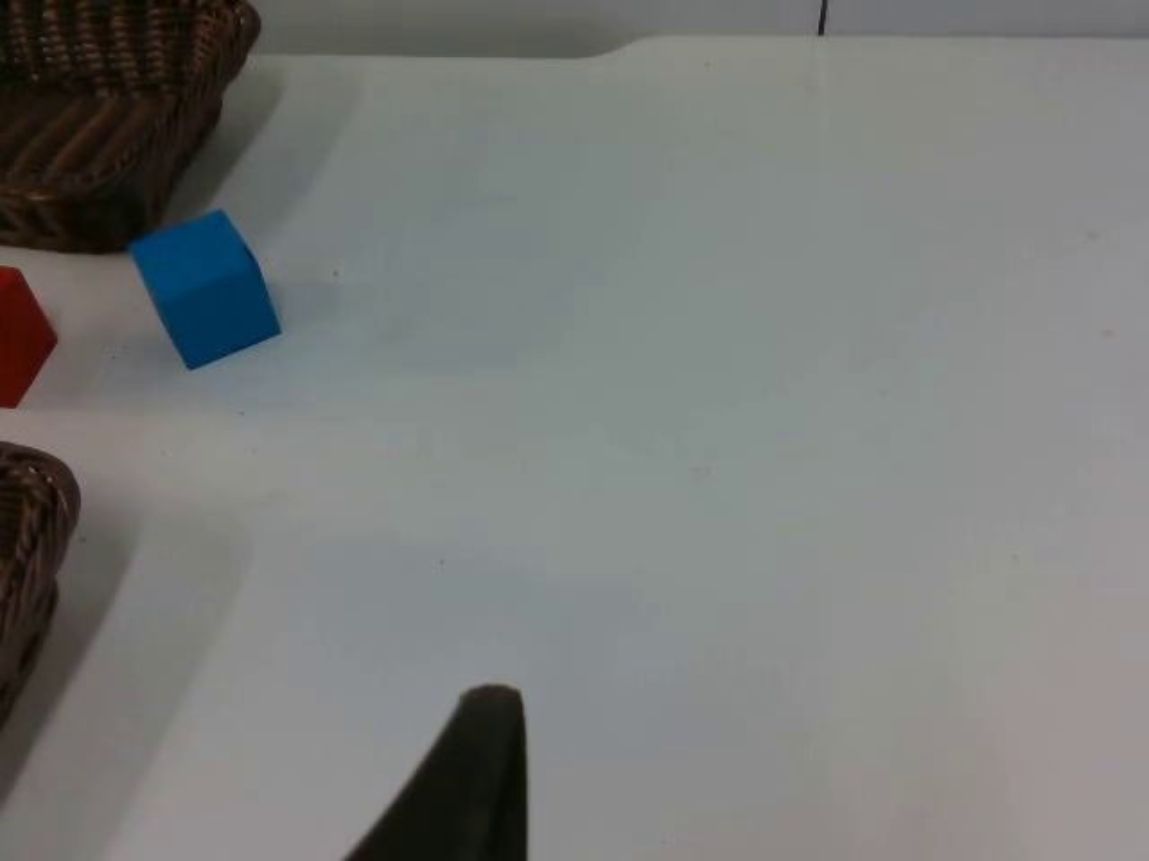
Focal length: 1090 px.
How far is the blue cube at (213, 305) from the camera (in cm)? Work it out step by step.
Physical size ≈ 6.7 cm
Endpoints: (180, 226), (234, 353)
Size in the image = √((234 - 180)² + (353 - 226)²) = 138 px
Depth = focal length × physical size / size in the image = 1090 × 6.7 / 138 = 52.9 cm
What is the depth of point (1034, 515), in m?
0.467
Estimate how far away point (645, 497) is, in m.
0.484
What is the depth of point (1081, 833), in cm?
37.9
